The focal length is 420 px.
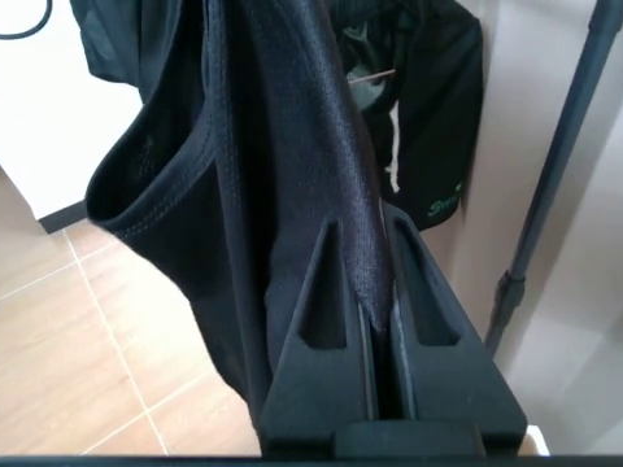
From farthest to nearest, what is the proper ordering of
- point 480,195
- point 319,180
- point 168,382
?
point 168,382 → point 480,195 → point 319,180

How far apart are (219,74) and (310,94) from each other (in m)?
0.029

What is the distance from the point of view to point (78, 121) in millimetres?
1692

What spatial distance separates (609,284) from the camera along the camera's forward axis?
26.19 inches

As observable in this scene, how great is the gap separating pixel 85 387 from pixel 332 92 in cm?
145.1

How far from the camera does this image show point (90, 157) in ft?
5.819

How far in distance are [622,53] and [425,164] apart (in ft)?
1.032

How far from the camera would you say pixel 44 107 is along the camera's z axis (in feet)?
5.288

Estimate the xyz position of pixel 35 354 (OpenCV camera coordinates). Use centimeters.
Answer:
(-87.6, 38.7, 137.2)

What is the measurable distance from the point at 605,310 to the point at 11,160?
1.950m

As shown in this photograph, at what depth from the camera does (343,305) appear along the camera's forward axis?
9.7 cm

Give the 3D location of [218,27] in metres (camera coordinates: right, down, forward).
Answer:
(-0.026, -0.059, 0.121)

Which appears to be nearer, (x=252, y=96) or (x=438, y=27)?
(x=252, y=96)

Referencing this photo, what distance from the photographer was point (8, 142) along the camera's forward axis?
1616mm

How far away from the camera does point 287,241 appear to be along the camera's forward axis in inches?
5.85

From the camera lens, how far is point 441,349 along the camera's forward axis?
3.33 inches

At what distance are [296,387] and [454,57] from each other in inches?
25.78

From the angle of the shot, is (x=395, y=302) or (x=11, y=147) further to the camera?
(x=11, y=147)

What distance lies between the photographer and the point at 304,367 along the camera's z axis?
3.25 inches

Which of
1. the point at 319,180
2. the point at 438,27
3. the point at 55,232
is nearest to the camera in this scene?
the point at 319,180

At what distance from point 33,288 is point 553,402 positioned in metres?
1.706

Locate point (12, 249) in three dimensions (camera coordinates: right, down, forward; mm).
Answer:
(-1186, 65, 1720)

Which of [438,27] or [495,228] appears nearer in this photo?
[438,27]
